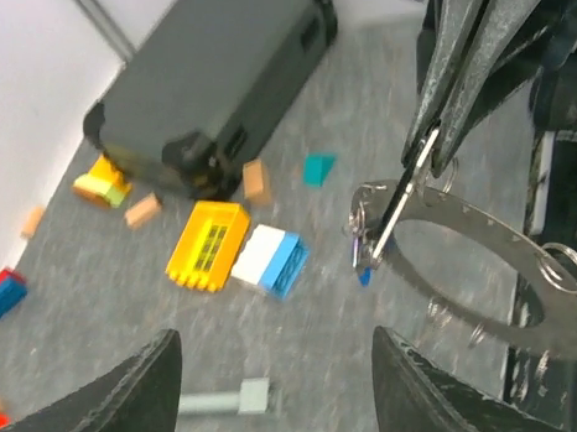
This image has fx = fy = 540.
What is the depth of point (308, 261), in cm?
59.2
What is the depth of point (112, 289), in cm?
70.1
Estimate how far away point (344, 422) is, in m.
0.490
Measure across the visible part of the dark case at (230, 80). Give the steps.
True span ≈ 21.6 cm
Edge pixels: (153, 30), (283, 114)
Span in the image = √((283 - 153)² + (114 - 30)²) = 155 px
